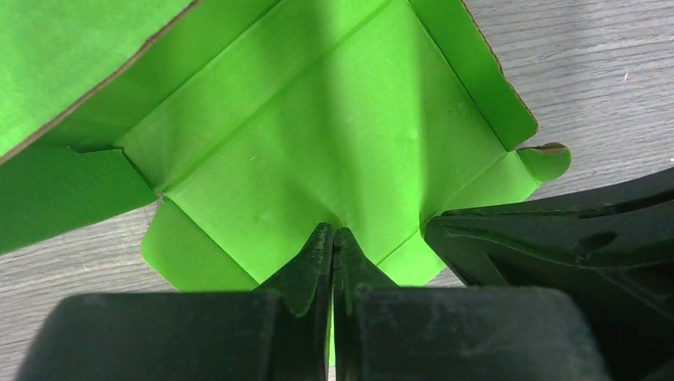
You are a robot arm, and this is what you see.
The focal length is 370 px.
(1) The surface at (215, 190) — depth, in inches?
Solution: It's about 5.4 inches away.
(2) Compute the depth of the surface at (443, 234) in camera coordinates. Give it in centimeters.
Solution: Close to 13.8 centimeters.
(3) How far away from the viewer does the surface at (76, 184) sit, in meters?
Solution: Around 0.100 meters.
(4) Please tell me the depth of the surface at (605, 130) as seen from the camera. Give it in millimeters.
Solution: I'd say 164 millimeters.
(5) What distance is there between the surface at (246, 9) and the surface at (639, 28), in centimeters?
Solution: I'd say 16.2 centimeters.
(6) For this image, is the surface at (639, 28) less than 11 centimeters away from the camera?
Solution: No
